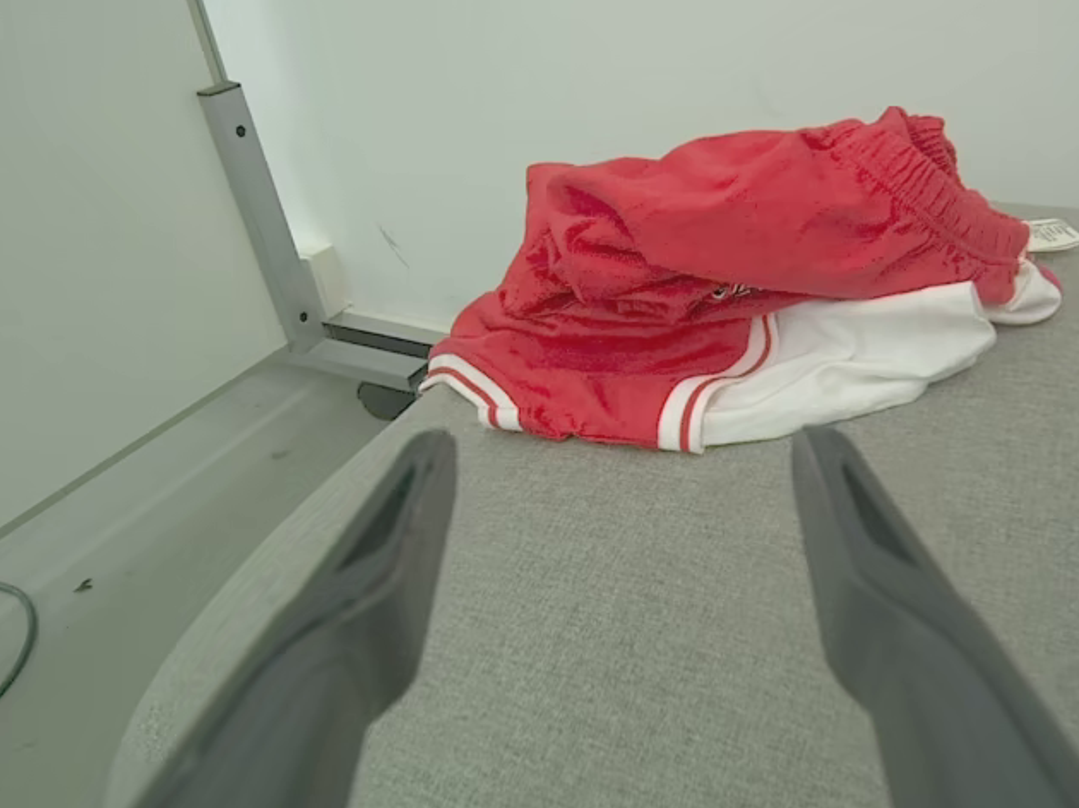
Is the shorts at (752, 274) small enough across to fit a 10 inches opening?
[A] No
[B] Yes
[B] Yes
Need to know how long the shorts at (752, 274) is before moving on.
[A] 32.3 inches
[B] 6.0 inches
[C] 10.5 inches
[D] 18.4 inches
[C] 10.5 inches
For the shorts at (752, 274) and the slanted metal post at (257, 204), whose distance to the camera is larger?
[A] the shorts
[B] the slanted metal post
[B] the slanted metal post
